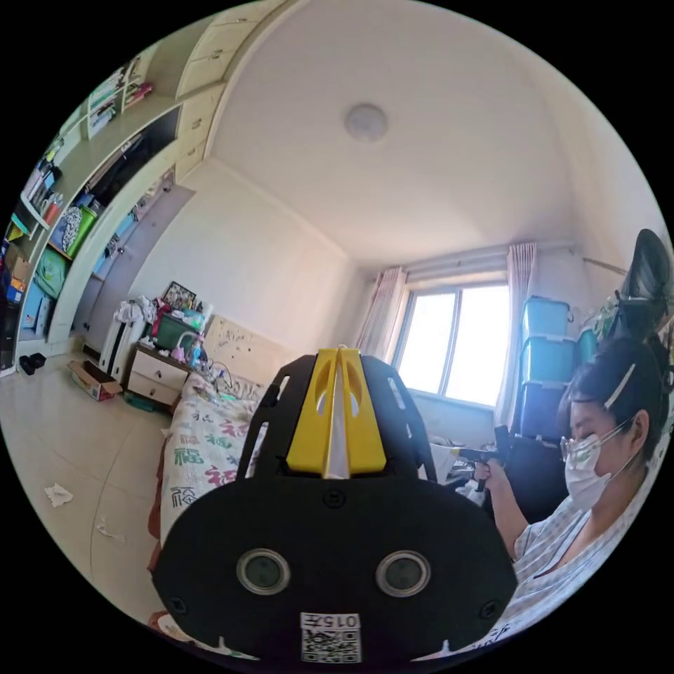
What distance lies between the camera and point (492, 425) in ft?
4.658

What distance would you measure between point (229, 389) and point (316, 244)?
93.23 inches

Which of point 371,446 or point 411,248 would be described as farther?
point 411,248

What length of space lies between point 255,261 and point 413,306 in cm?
236.8

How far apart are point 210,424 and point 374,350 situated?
7.177 feet

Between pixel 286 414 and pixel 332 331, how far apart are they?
10.019 ft

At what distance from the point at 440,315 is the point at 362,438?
2856mm

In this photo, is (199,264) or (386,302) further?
(386,302)

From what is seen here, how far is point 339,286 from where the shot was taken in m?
3.140

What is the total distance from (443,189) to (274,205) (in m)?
2.168

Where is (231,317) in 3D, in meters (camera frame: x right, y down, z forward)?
(-1.285, -0.296, 2.137)

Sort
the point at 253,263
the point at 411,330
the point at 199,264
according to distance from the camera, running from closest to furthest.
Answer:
the point at 199,264 → the point at 253,263 → the point at 411,330

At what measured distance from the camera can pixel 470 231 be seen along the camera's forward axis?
183.8 cm

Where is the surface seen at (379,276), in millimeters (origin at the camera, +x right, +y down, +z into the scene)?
(681, -1117, 3175)

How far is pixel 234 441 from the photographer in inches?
30.11

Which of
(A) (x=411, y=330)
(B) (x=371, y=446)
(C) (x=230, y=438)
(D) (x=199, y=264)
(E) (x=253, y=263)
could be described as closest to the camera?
(B) (x=371, y=446)

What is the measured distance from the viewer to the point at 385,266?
3.131 metres

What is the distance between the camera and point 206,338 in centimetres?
190.8

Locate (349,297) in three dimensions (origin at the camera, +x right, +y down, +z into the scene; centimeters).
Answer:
(17.3, -76.6, 328.6)

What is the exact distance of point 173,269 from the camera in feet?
5.366

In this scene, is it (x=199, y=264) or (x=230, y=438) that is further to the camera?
(x=199, y=264)

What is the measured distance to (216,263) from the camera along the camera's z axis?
1959 millimetres

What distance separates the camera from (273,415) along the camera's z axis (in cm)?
7.6
